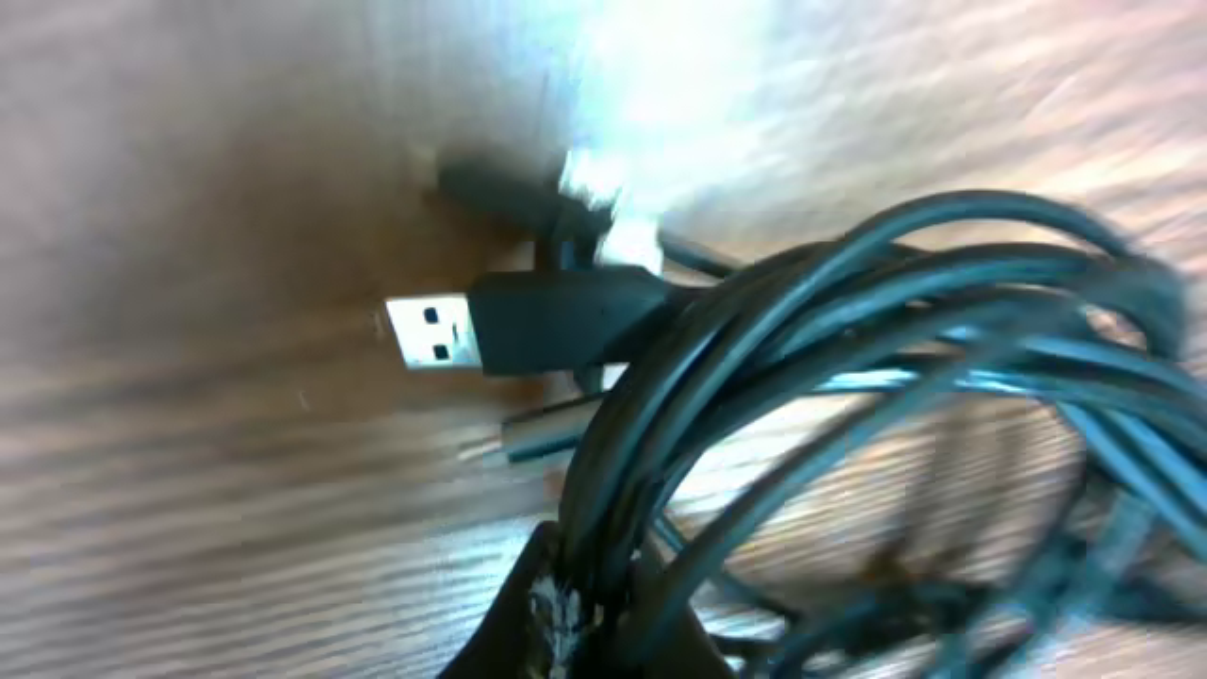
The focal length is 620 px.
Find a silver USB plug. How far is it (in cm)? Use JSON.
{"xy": [449, 347], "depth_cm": 10.9}
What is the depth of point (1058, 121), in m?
0.124
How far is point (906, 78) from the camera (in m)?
0.115
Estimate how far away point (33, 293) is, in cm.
9.8
